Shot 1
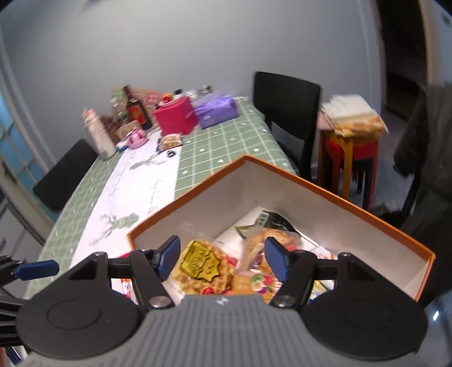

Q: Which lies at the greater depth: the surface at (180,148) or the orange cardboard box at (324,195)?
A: The surface at (180,148).
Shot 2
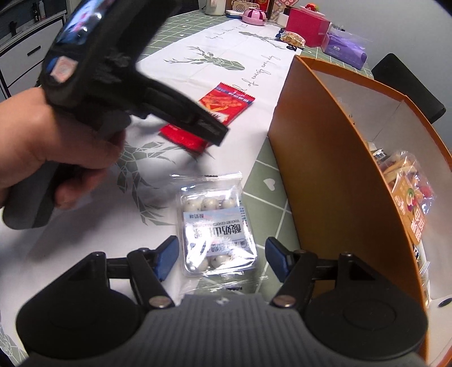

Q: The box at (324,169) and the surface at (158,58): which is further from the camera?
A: The surface at (158,58).
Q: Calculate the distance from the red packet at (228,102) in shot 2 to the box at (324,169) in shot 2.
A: About 18.6 cm.
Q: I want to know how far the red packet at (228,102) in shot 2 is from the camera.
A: About 28.4 cm.
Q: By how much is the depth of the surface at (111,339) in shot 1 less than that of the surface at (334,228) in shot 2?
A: 10.2 cm.
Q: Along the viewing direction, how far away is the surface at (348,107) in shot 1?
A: About 77.0 cm.
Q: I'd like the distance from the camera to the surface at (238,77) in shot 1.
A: About 91.3 cm.
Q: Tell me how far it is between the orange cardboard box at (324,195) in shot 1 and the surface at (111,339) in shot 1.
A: About 23.3 cm.
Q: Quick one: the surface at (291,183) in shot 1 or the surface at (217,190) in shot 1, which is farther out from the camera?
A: The surface at (217,190) in shot 1.
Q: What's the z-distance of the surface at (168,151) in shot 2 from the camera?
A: About 23.3 cm.
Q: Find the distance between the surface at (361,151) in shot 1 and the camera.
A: About 78.6 cm.
